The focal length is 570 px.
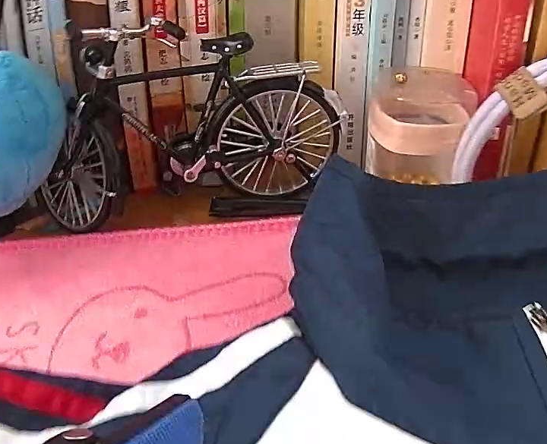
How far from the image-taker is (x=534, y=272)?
0.224 meters

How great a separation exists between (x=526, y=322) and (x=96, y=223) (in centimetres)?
20.3

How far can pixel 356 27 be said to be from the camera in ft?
0.907

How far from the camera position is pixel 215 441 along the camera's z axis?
0.519 feet

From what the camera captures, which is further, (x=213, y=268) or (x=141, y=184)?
(x=141, y=184)

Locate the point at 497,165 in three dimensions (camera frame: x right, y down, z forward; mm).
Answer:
(113, -31, 275)

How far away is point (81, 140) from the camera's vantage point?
266 mm

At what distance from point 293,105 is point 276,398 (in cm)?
15.5

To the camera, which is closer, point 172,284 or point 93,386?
point 93,386

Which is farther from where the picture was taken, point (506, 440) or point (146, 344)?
point (146, 344)

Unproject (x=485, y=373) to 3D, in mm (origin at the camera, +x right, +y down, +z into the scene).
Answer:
(72, 52, 181)

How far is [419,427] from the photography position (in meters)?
0.156

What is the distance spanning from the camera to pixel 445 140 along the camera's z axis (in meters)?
0.257

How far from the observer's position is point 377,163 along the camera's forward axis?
27.8 centimetres

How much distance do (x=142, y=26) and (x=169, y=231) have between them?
9.9cm

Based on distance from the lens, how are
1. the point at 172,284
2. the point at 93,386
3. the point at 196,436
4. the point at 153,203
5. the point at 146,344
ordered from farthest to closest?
the point at 153,203 → the point at 172,284 → the point at 146,344 → the point at 93,386 → the point at 196,436

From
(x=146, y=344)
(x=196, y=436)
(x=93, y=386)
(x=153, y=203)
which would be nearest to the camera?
(x=196, y=436)

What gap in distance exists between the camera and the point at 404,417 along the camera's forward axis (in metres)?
0.156

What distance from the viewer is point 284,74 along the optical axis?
0.266m

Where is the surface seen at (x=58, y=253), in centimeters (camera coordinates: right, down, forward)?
(-10.5, 1.4, 26.3)

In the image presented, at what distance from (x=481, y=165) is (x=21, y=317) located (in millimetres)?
230

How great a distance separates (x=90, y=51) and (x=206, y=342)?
0.144 metres

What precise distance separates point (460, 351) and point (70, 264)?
0.583ft
